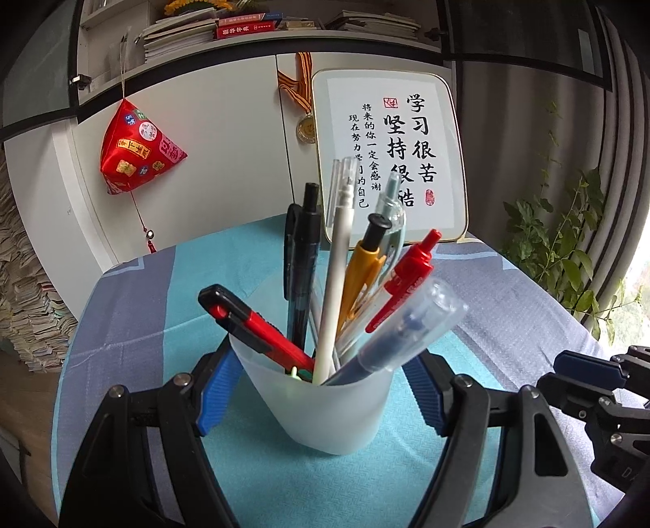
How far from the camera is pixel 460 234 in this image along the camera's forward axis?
0.296 meters

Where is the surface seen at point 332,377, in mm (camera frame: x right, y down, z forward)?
(2, 43, 88)

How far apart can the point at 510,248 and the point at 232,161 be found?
62.6 centimetres

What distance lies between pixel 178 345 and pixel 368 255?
204 millimetres

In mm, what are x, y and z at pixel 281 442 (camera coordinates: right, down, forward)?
(-30, 117, 132)

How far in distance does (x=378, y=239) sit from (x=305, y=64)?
0.544m

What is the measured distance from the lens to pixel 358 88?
0.256m

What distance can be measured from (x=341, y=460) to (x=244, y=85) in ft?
1.992

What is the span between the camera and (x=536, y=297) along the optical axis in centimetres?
20.4

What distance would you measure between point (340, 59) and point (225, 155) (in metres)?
0.350

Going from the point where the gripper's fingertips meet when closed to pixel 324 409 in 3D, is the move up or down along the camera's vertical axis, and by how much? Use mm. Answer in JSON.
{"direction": "down", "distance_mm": 23}

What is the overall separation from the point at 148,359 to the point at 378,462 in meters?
0.215

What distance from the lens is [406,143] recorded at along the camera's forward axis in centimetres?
27.2

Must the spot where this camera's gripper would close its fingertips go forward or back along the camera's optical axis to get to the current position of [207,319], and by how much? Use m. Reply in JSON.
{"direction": "forward", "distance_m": 0.093}

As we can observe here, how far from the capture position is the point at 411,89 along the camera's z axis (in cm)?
25.5

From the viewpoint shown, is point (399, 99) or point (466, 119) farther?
point (466, 119)

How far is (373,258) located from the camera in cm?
9.2

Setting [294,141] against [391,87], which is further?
[294,141]

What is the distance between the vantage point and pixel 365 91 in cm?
25.7

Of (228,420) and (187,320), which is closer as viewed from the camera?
(228,420)

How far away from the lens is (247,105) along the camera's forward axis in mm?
435

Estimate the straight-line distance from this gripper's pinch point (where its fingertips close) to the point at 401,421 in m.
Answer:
0.087

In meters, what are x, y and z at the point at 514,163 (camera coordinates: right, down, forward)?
(0.528, -0.288, 0.509)

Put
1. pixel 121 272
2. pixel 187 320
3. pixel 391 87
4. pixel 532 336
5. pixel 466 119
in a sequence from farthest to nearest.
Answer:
pixel 466 119 > pixel 121 272 > pixel 391 87 > pixel 187 320 > pixel 532 336

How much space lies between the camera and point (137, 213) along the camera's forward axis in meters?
0.460

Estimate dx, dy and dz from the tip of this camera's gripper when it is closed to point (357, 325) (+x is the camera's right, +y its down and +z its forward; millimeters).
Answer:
(13, -9, -29)

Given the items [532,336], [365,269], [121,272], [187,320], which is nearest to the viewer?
[365,269]
